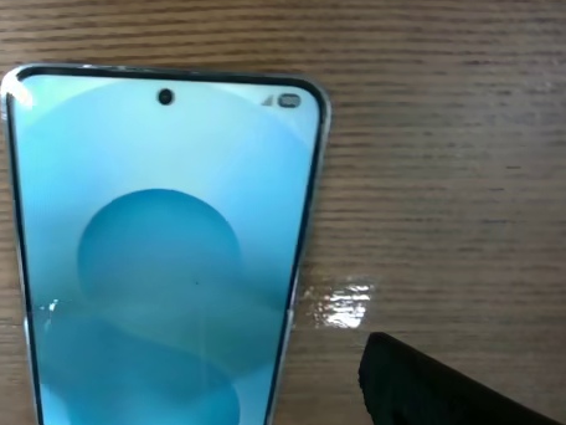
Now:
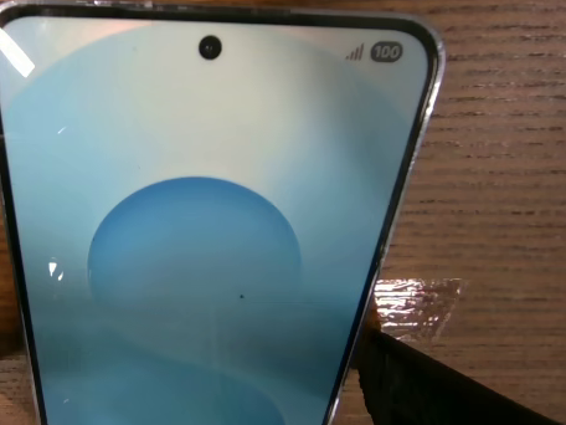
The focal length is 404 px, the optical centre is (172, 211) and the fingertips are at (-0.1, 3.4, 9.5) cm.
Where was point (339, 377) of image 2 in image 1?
[279, 355]
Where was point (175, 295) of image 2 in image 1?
[146, 283]
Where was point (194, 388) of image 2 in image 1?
[162, 365]
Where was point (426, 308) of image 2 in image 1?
[351, 300]
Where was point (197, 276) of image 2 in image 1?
[163, 268]
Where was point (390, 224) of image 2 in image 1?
[306, 225]
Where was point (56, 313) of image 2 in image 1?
[52, 298]
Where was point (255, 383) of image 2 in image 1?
[213, 361]
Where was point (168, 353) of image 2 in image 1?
[141, 333]
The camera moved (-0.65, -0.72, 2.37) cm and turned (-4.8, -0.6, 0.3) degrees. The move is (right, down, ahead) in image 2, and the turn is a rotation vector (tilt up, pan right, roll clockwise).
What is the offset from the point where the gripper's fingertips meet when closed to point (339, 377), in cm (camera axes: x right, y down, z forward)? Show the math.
Match in image 1: (279, 355)
Lens distortion: small
Without the rotation = (279, 355) rotated by (4.8, 0.6, -0.3) degrees = (281, 318)
Parallax in y = 318 - 377 = -59 px
Pixels from centre = 318 - 211 = 107 px
Depth = (focal length * move down - pixels from centre * move ahead) / parallax = (404 * (-0.72) - 107 * 2.37) / (-59) = (-290.88 - 253.59) / (-59) = -544.47 / (-59) = 9.2 cm
Right of the camera = (x - centre x) * depth / focal length = (339 - 172) * 9.2 / 404 = 3.8 cm
Down from the camera = (y - centre y) * depth / focal length = (377 - 211) * 9.2 / 404 = 3.8 cm
Offset = (right, down, depth) - fingertips = (3.8, 3.8, 9.2) - (-0.1, 3.4, 9.5) = (3.9, 0.4, -0.3) cm
Would closing now pinch that exact spot? maybe
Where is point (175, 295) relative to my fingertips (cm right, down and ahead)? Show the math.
Match in image 1: (146, 283)
Lens distortion: small
Without the rotation = (146, 283) rotated by (4.8, 0.6, -0.3) degrees = (151, 249)
Parallax in y = 249 - 295 = -46 px
Pixels from centre = 249 - 211 = 38 px
Depth = (focal length * move down - pixels from centre * move ahead) / parallax = (404 * (-0.72) - 38 * 2.37) / (-46) = (-290.88 - 90.06) / (-46) = -380.94 / (-46) = 8.3 cm
Right of the camera = (x - centre x) * depth / focal length = (175 - 172) * 8.3 / 404 = 0.1 cm
Down from the camera = (y - centre y) * depth / focal length = (295 - 211) * 8.3 / 404 = 1.7 cm
Offset = (right, down, depth) - fingertips = (0.1, 1.7, 8.3) - (-0.1, 3.4, 9.5) = (0.2, -1.7, -1.2) cm
Would closing now pinch that exact spot? no
